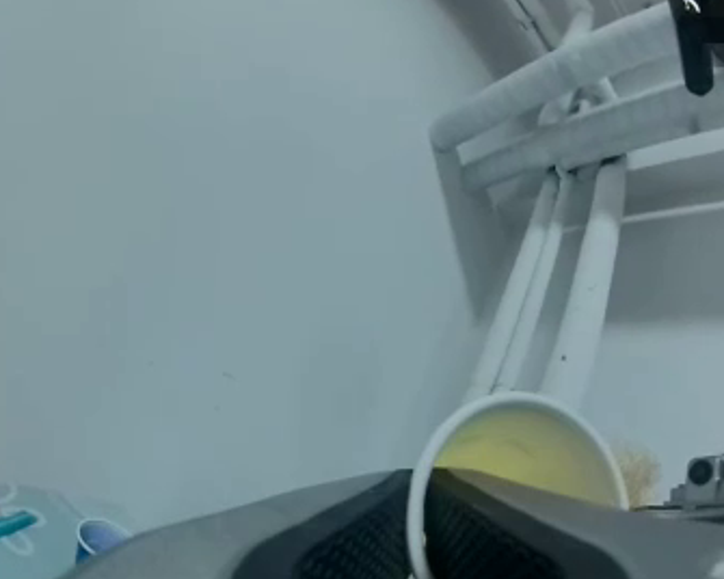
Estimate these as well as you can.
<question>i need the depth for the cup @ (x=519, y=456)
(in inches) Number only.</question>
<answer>4.3</answer>
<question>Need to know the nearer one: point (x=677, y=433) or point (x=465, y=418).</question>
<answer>point (x=465, y=418)</answer>
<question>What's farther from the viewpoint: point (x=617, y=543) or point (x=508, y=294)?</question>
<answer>point (x=508, y=294)</answer>
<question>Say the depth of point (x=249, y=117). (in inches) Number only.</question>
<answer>31.0</answer>
